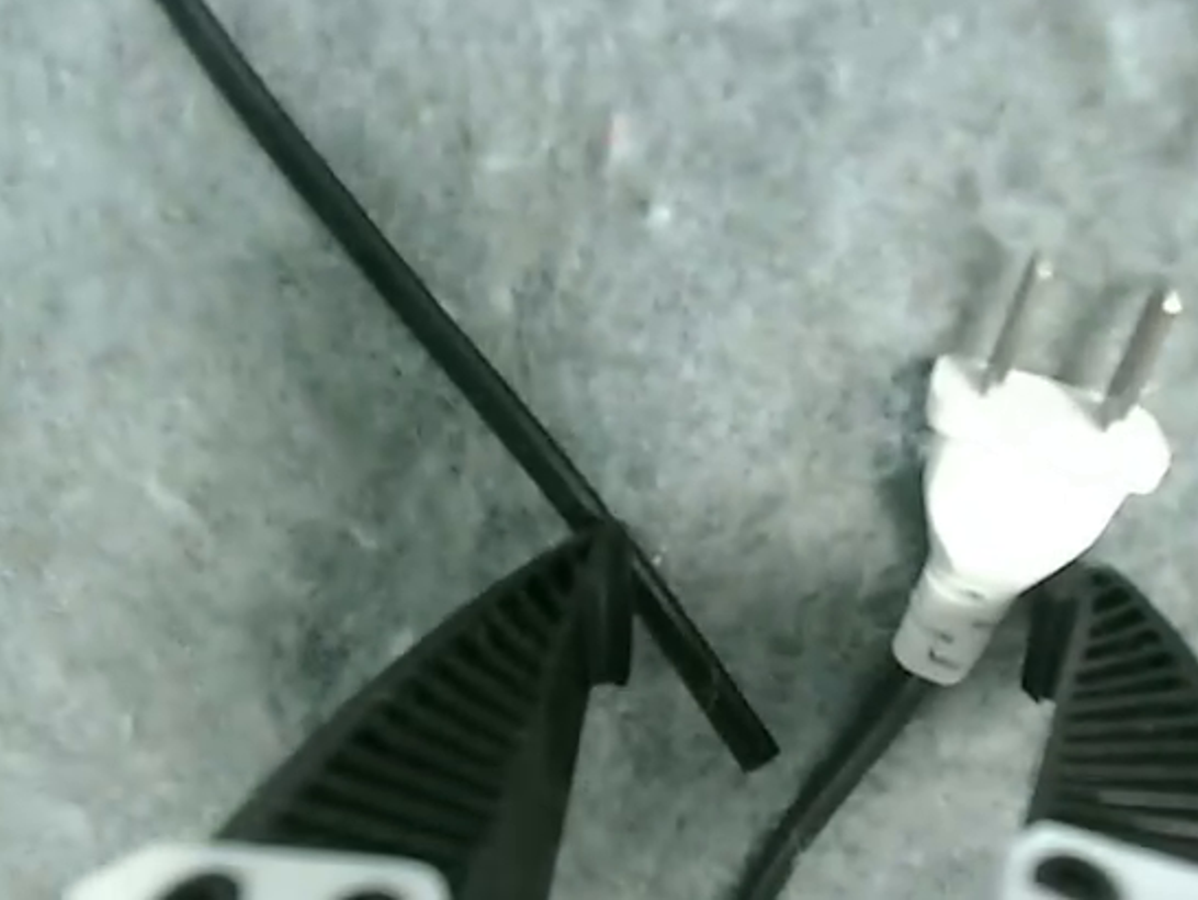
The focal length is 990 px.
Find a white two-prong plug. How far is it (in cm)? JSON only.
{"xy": [1038, 459], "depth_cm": 10.3}
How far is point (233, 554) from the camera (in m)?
0.148
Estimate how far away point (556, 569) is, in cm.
11.4
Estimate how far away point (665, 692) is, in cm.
13.3
